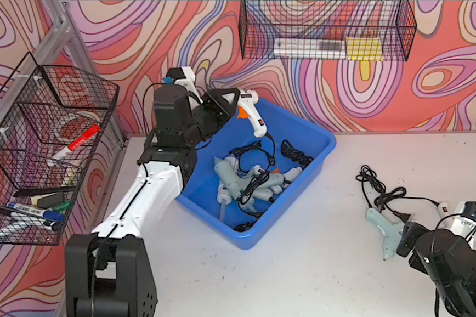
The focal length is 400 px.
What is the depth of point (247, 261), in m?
0.98
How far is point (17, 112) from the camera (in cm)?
76.3
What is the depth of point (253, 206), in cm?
100.8
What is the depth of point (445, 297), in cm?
57.9
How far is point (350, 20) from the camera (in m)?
0.99
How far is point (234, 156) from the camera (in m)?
1.14
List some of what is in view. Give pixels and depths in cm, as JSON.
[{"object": "white box in basket", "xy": [318, 48], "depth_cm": 84.8}]
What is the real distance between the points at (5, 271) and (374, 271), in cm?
77.3
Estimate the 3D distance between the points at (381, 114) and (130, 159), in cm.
76.6
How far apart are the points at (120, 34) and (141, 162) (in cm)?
52.5
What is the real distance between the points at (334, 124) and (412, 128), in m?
0.25
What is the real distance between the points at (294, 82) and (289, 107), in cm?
8.8
